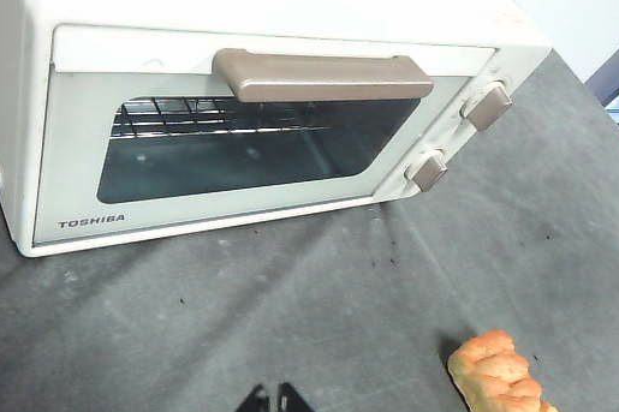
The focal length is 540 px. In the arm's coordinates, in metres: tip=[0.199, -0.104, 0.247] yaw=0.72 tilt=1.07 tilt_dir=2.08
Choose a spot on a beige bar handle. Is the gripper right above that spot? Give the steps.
Beige bar handle: pixel (320, 76)
Going straight down, the gripper lands: below the image
Offset right in the image ≈ 0.034 m
Offset up in the image ≈ 0.187 m
Image right, in the arm's axes = (cos(yaw), sin(yaw)) = (cos(0.72), sin(0.72)) = (0.752, 0.659)
Image up, in the arm's axes = (-sin(yaw), cos(yaw)) = (-0.659, 0.752)
Move = offset right × image right + offset up × image up = 0.034 × (0.752, 0.659) + 0.187 × (-0.659, 0.752) = (-0.098, 0.163) m
Goal = tip + move = (0.199, -0.104) + (-0.098, 0.163) = (0.101, 0.059) m
Length of the move = √((-0.098)² + 0.163²) = 0.190 m
Lined up (within 0.02 m)? 0.190 ≥ 0.02, so no
